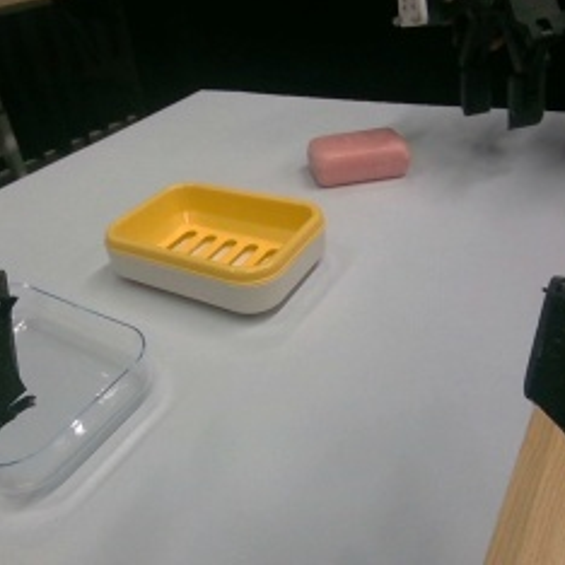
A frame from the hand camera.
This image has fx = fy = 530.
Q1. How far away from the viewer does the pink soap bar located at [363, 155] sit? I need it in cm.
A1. 42.8 cm or so.

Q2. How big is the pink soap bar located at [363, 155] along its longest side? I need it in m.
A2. Looks like 0.082 m.

